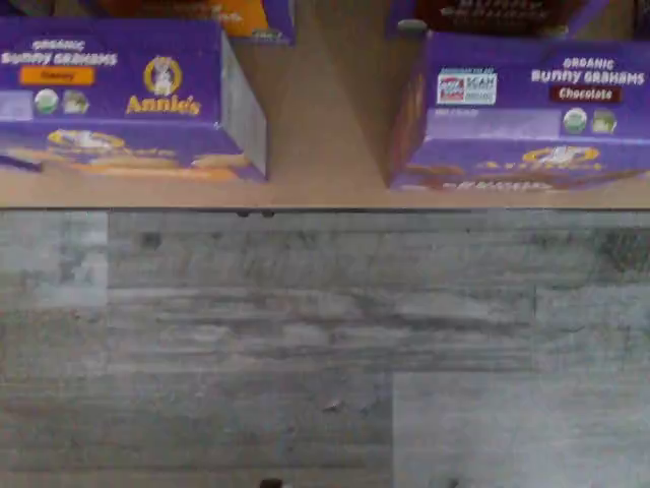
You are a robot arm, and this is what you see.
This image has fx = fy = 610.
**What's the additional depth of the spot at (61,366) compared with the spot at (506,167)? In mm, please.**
208 mm

